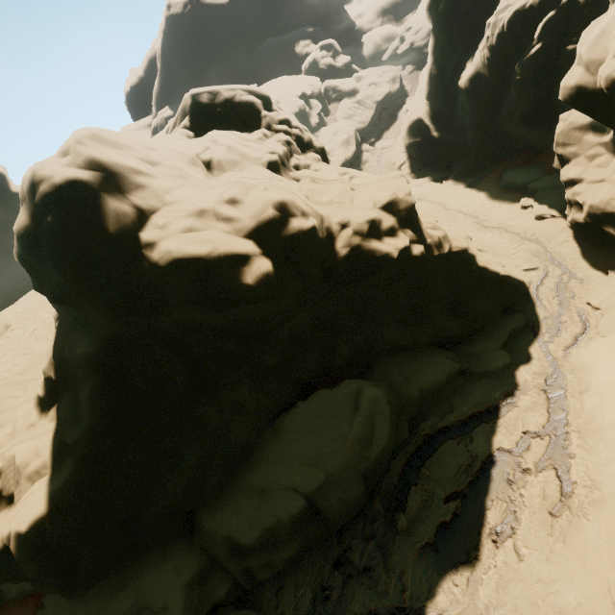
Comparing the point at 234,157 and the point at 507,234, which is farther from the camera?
the point at 507,234

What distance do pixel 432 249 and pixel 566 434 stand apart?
21.7ft

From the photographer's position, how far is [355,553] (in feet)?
27.8

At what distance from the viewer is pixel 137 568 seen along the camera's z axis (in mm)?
9273

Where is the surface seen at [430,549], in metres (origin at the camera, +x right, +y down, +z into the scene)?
(3.25, 6.36, 8.09)

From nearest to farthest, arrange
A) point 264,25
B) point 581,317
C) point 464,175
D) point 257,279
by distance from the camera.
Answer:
1. point 257,279
2. point 581,317
3. point 464,175
4. point 264,25

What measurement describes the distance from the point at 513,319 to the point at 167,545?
15.1 metres

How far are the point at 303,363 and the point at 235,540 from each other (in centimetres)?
594

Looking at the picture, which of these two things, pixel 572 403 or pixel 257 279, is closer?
pixel 257 279

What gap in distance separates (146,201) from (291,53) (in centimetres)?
7110

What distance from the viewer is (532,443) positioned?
907 cm

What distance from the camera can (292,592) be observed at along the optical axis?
8.35 metres

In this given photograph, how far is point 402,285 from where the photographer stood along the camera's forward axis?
1142 cm

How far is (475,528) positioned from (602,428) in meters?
4.40

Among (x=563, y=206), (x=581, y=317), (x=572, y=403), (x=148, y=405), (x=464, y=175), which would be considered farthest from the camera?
(x=464, y=175)

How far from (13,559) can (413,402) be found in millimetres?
11770

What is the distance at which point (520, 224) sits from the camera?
19.1 m

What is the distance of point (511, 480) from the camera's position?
859cm

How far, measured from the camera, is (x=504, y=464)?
8945mm

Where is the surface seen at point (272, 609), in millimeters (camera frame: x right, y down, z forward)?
(-936, 8062, 8203)

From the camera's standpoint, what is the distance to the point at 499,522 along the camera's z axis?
8.01 m

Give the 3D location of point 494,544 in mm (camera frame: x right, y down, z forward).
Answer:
(4694, 5949, 7723)

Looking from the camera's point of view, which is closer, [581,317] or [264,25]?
[581,317]
